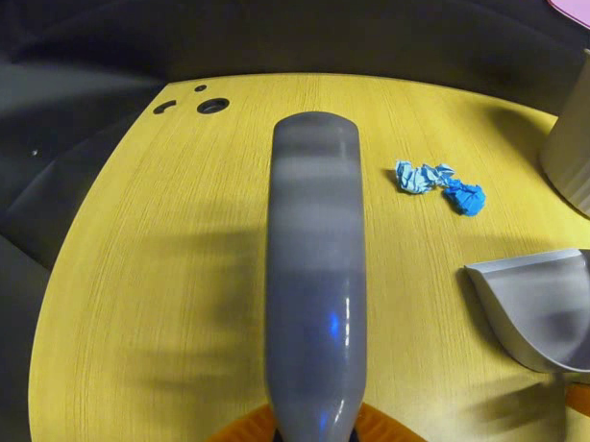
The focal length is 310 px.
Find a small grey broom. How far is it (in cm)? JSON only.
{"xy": [315, 268], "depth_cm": 10.7}
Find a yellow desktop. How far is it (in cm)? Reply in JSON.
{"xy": [156, 297], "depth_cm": 25.3}
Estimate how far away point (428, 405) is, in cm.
21.7
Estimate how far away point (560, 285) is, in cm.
26.6
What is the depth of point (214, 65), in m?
0.420
